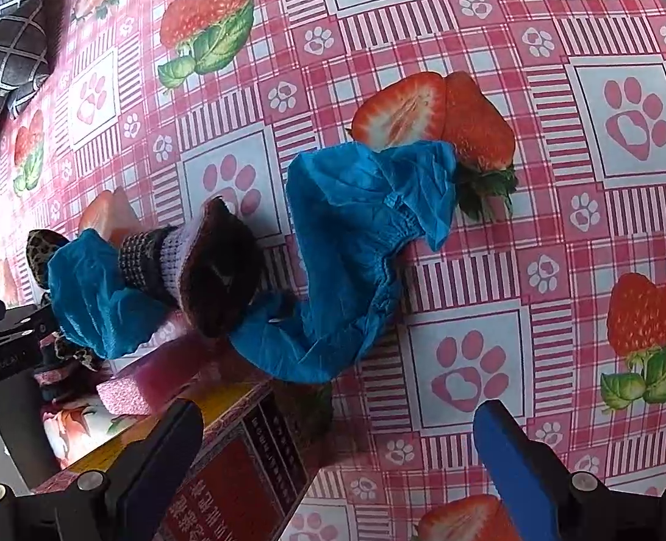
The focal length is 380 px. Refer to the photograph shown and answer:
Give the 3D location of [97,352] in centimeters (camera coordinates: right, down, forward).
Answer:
(-14.9, 4.9, 19.9)

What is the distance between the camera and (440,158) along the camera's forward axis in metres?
0.163

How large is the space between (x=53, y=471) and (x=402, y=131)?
0.401 meters

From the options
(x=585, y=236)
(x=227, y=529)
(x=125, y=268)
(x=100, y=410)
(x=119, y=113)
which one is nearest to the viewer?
(x=227, y=529)

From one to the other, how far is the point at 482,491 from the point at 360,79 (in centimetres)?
25.9

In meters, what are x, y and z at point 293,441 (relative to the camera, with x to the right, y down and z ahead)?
(-0.024, 0.101, 0.206)

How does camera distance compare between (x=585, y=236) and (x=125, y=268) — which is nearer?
(x=585, y=236)

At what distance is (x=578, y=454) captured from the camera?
0.571ft

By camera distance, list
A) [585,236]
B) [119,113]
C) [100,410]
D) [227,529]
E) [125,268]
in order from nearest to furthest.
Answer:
[227,529] → [585,236] → [125,268] → [100,410] → [119,113]

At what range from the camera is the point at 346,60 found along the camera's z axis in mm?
189

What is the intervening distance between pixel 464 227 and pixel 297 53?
139 mm

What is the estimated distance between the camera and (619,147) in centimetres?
15.0

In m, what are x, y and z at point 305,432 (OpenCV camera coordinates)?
(-0.018, 0.103, 0.224)

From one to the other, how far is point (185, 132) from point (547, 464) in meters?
0.255

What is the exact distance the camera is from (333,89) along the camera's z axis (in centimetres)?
19.4

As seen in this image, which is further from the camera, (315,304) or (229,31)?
(229,31)

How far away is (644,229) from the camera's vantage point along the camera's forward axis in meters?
0.151

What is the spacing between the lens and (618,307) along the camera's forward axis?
0.529ft

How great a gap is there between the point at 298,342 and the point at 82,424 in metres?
0.183

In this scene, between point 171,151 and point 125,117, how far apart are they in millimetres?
61

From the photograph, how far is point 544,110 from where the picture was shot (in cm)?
16.2

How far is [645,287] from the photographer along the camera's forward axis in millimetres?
154

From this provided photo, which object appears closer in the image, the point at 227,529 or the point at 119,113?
the point at 227,529
